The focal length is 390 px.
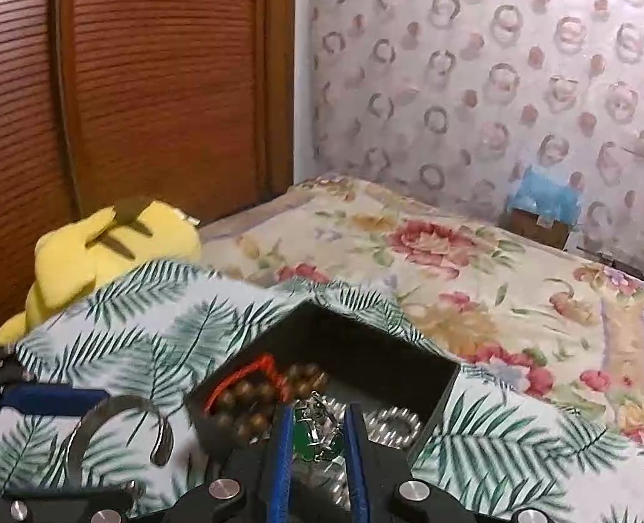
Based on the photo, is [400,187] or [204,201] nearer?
[204,201]

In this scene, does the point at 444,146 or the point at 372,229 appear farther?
the point at 444,146

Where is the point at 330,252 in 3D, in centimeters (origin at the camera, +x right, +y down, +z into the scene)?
(2.4, -2.5, 107.5)

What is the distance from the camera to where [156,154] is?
98.5 cm

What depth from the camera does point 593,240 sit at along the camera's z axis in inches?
64.62

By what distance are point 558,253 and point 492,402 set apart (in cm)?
110.9

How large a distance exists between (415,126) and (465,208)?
523 millimetres

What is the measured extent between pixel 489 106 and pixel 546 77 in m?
0.35

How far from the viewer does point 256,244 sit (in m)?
1.02

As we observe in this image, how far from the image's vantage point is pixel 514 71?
5.197 ft

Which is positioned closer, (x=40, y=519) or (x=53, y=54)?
(x=40, y=519)

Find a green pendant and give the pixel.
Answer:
(311,440)

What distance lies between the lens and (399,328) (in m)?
0.73

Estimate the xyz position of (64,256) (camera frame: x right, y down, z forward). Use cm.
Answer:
(-45.2, -2.5, 57.3)

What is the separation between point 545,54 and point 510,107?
0.36 metres

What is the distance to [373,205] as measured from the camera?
1353 mm

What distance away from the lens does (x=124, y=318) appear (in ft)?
1.19

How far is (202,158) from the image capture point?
3.763ft
